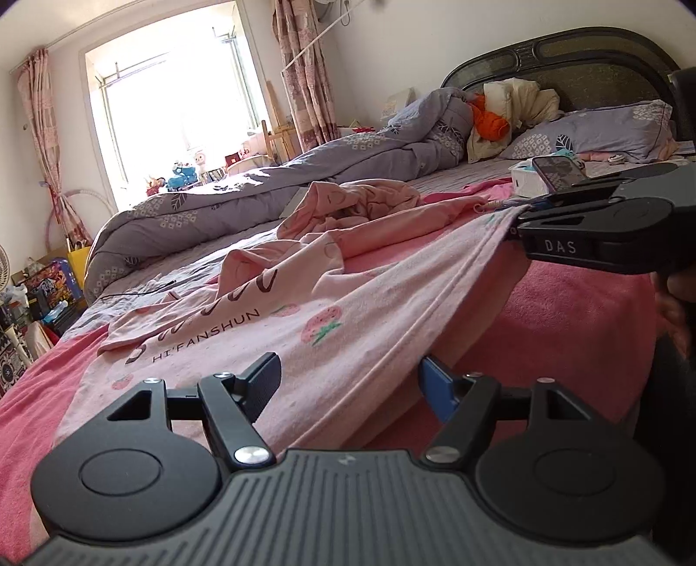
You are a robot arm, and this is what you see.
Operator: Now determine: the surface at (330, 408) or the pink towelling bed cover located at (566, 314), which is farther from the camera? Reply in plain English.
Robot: When the surface at (330, 408) and the pink towelling bed cover located at (566, 314) are compared by camera distance, the farther is the pink towelling bed cover located at (566, 314).
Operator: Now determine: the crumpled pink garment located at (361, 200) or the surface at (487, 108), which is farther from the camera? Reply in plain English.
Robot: When the crumpled pink garment located at (361, 200) and the surface at (487, 108) are compared by camera distance, the farther is the surface at (487, 108).
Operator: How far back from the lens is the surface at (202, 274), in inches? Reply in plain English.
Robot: Along the camera's viewing axis, the surface at (202, 274) is 25.3 inches out.
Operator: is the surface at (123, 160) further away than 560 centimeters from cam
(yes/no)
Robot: No.
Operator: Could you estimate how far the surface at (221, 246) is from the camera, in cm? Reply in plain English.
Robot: Looking through the camera, the surface at (221, 246) is about 91.2 centimeters away.
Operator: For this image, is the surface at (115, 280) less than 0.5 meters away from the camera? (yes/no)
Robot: No.
